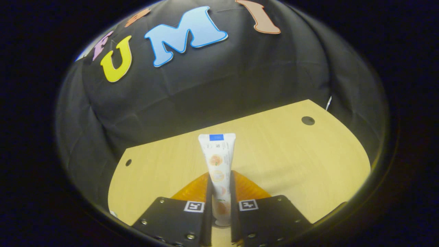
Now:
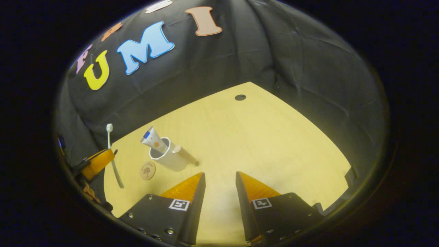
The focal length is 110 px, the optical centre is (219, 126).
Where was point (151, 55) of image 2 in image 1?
[193, 43]
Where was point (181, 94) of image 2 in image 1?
[230, 103]
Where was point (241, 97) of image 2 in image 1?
[309, 120]
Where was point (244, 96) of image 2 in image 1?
[312, 120]
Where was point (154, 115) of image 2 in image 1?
[187, 125]
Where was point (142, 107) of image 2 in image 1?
[172, 113]
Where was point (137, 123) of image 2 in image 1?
[162, 132]
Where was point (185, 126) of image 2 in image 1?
[243, 154]
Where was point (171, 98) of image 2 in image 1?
[215, 107]
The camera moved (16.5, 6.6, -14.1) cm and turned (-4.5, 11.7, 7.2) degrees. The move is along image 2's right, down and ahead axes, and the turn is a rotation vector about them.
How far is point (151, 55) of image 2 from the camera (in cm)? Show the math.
Same point in image 1: (193, 43)
Lens distortion: too large to triangulate
Depth by eye ≈ 39.4 cm
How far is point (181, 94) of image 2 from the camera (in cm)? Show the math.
Same point in image 1: (230, 103)
Lens distortion: too large to triangulate
Depth by eye ≈ 62.6 cm
